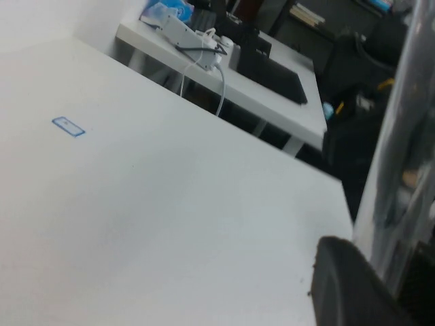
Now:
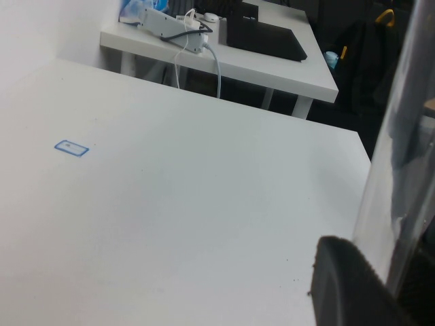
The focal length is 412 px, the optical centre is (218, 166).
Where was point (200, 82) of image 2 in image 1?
[202, 98]
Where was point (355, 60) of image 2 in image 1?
[348, 117]
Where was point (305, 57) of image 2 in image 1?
[305, 102]
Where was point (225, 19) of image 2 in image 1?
[239, 47]
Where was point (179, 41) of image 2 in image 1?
[193, 54]
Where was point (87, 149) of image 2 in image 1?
[83, 131]
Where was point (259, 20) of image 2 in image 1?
[270, 57]
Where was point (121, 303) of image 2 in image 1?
[84, 289]
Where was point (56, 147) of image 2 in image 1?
[53, 121]
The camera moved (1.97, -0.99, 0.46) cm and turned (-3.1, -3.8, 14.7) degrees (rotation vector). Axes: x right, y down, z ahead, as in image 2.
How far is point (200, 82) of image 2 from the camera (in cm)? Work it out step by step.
In image 1: (202, 98)
Lens distortion: small
Without the rotation = (202, 98) rotated by (3.1, 3.8, -14.7) degrees = (209, 78)
Shift in x = 209 - 200 = 9 px, too small to triangulate
Depth by eye ≈ 93.8 cm
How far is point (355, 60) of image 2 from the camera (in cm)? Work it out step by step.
In image 1: (348, 117)
Lens distortion: small
Without the rotation = (348, 117) rotated by (3.1, 3.8, -14.7) degrees = (360, 57)
Shift in x = 360 - 355 = 5 px, too small to triangulate
Depth by eye ≈ 136.5 cm
